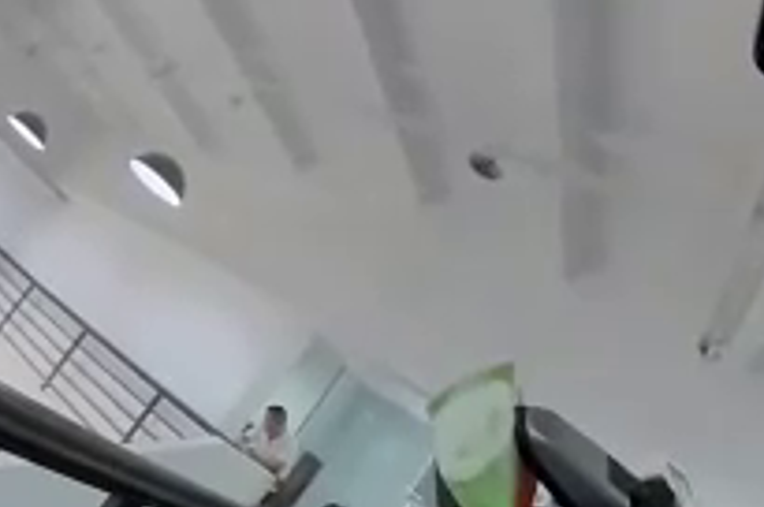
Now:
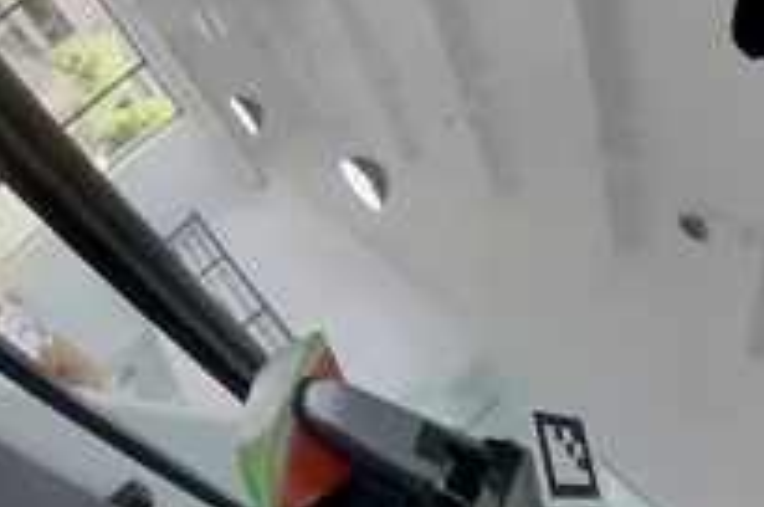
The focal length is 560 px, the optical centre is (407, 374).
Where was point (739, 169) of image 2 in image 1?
[519, 102]
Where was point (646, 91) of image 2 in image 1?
[421, 41]
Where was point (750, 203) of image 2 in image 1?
[537, 133]
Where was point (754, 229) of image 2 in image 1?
[546, 158]
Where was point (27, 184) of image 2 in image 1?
out of view
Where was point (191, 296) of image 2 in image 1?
out of view
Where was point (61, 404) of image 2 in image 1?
out of view
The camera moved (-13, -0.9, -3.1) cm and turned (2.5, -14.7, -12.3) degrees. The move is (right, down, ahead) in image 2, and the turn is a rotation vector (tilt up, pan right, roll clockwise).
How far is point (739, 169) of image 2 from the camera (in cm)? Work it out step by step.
In image 1: (519, 102)
Lens distortion: too large to triangulate
Depth by eye ≈ 238.0 cm
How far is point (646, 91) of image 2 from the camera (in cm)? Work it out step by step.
In image 1: (421, 41)
Lens distortion: too large to triangulate
Depth by eye ≈ 249.4 cm
